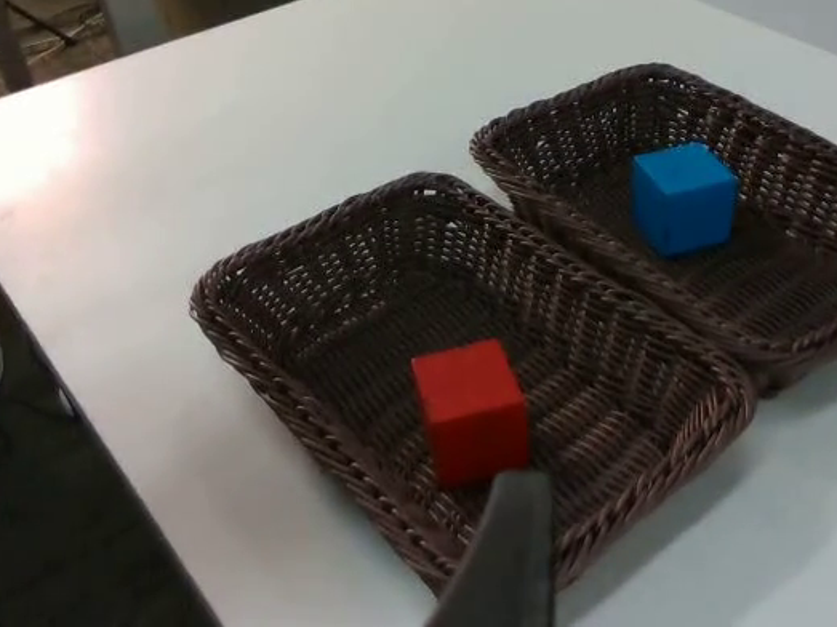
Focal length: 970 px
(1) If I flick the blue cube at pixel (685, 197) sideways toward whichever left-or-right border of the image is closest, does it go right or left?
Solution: Right
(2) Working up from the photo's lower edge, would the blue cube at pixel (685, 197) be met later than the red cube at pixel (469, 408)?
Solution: Yes
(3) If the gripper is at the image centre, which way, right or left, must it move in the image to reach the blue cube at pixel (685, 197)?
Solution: Right
